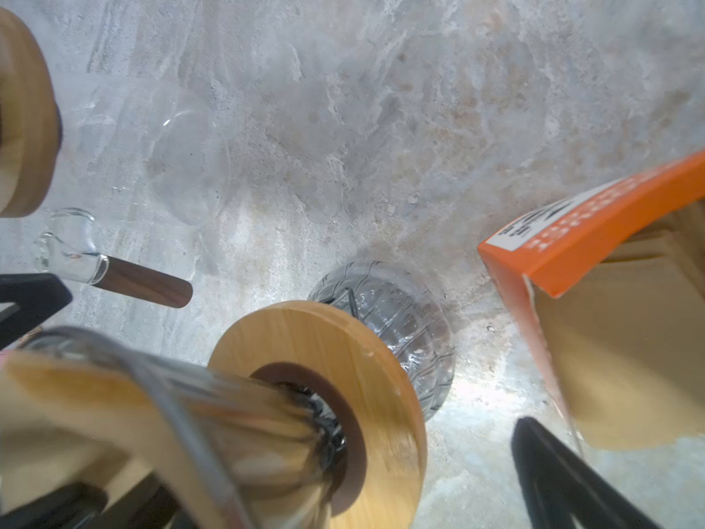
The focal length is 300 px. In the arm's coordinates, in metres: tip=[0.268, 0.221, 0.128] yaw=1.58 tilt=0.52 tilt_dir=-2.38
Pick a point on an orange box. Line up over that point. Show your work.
Orange box: pixel (613, 215)
Where the gripper would land: (378, 418)
Gap right in the image ≈ 0.061 m
Gap up in the image ≈ 0.063 m
Image right, in the arm's axes = (cos(yaw), sin(yaw)) = (cos(1.58), sin(1.58)) = (-0.009, 1.000)
Image up, in the arm's axes = (-sin(yaw), cos(yaw)) = (-1.000, -0.009)
Move = gap right × image right + gap up × image up = 0.061 × (-0.009, 1.000) + 0.063 × (-1.000, -0.009) = (-0.064, 0.060) m
Goal = tip + move = (0.268, 0.221) + (-0.064, 0.060) = (0.204, 0.281) m
Length of the move = √((-0.064)² + 0.060²) = 0.088 m
Lined up before moving (within 0.02 m)? 0.088 ≥ 0.02, so no
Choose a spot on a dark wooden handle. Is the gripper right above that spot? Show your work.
Dark wooden handle: pixel (142, 285)
Where the gripper would land: (378, 418)
Gap right in the image ≈ -0.193 m
Gap up in the image ≈ 0.026 m
Image right, in the arm's axes = (cos(yaw), sin(yaw)) = (cos(1.58), sin(1.58)) = (-0.009, 1.000)
Image up, in the arm's axes = (-sin(yaw), cos(yaw)) = (-1.000, -0.009)
Move = gap right × image right + gap up × image up = -0.193 × (-0.009, 1.000) + 0.026 × (-1.000, -0.009) = (-0.024, -0.193) m
Goal = tip + move = (0.268, 0.221) + (-0.024, -0.193) = (0.244, 0.028) m
Length of the move = √((-0.024)² + (-0.193)²) = 0.194 m
Lined up (within 0.02 m)? 0.194 ≥ 0.02, so no
